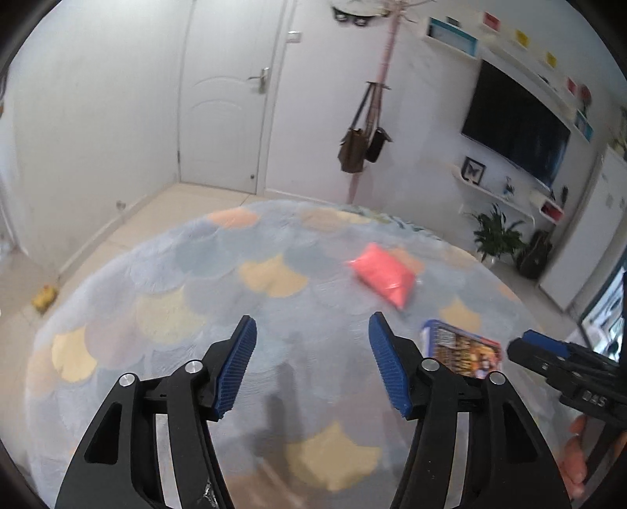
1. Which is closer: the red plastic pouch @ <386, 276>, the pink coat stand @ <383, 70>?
red plastic pouch
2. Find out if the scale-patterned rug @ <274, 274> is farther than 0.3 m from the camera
No.
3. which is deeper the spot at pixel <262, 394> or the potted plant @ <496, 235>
potted plant @ <496, 235>
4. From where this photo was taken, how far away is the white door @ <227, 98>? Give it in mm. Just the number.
1406
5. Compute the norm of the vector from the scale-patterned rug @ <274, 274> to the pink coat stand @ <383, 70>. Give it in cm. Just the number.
139.1
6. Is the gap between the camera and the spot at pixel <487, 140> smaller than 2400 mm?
Yes.
